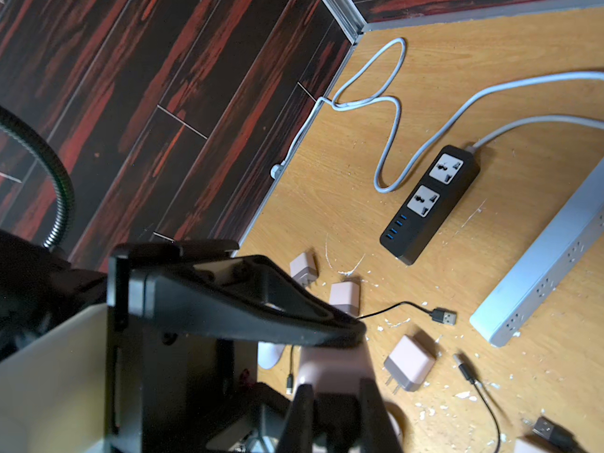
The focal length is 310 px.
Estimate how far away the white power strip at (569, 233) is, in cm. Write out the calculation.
Real size ≈ 4.4 cm
Endpoints: (553, 219), (588, 249)
Size in pixels = √((588 − 553)² + (249 − 219)²) = 46 px
Distance from the camera = focal length × real size ÷ size in pixels = 310 × 4.4 ÷ 46 = 29.7 cm
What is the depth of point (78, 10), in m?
0.505
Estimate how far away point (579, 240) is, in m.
0.287
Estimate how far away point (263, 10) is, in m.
0.666
